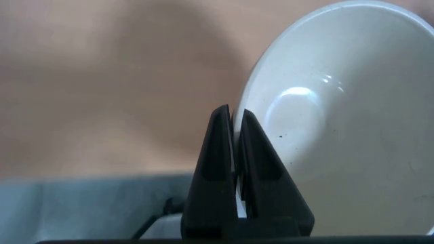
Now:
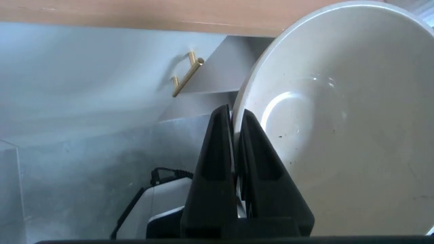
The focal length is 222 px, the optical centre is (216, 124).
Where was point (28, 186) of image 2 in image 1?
[50, 208]
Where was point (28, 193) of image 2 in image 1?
[48, 215]
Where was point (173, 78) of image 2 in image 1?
hidden
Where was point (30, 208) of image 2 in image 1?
[48, 230]
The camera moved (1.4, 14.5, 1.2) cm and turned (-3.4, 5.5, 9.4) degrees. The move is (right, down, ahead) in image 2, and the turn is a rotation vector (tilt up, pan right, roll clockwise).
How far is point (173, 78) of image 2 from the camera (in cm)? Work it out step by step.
Match in image 1: hidden, so can't triangulate
Depth ≈ 42.1 cm
